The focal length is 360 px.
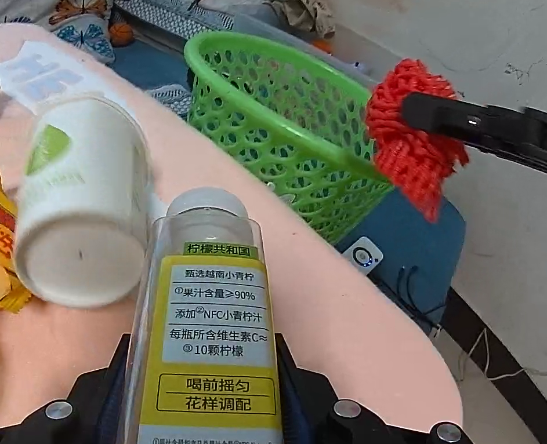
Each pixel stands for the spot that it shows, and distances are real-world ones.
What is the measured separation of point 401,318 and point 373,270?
457mm

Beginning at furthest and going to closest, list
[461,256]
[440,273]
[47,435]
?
1. [461,256]
2. [440,273]
3. [47,435]

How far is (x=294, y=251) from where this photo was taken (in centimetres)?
22.2

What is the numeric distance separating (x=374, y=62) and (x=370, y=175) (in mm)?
780

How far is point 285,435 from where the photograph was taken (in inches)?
3.18

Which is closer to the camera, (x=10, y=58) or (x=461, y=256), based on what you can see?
(x=10, y=58)

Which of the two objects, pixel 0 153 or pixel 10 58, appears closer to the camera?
pixel 0 153

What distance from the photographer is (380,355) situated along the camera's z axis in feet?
0.626

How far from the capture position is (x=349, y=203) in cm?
30.4

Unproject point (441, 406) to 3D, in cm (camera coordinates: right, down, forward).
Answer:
(10.9, 10.6, 18.1)

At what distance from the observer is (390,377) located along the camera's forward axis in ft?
0.603

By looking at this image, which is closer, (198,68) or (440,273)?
(198,68)

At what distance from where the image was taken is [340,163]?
25.0 cm

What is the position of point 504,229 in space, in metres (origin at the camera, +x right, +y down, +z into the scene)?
(0.659, 0.003, 0.852)

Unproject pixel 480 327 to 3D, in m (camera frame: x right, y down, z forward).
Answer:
(0.704, 0.320, 1.007)

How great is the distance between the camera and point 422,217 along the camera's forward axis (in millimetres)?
825

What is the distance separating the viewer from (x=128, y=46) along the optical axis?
1.036m

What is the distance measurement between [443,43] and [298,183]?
2.523 ft

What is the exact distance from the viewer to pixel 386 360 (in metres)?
0.190

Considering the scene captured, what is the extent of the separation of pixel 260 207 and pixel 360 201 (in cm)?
11.2

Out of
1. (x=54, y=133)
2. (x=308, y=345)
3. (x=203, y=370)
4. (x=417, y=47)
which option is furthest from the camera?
(x=417, y=47)

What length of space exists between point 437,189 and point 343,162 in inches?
3.38

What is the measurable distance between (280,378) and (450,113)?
0.462 ft
